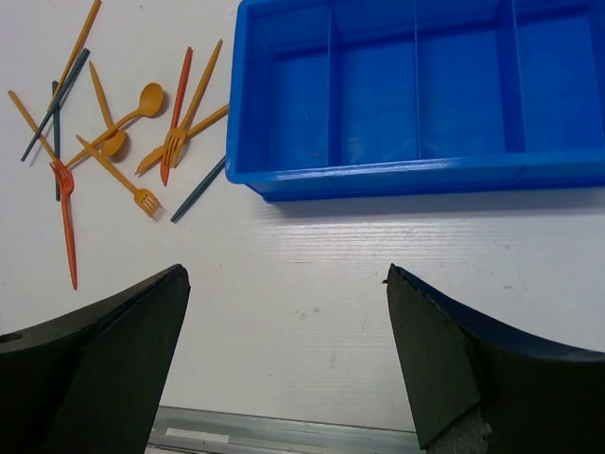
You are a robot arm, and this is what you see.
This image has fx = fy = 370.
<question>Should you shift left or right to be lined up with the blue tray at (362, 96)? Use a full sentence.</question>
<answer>To grasp the blue tray at (362, 96), the jaws have to slide right.</answer>
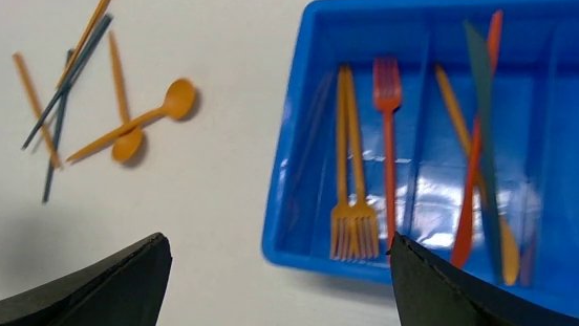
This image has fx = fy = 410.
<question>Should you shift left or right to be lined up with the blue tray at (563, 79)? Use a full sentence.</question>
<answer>To grasp the blue tray at (563, 79), the jaws have to slide right.</answer>
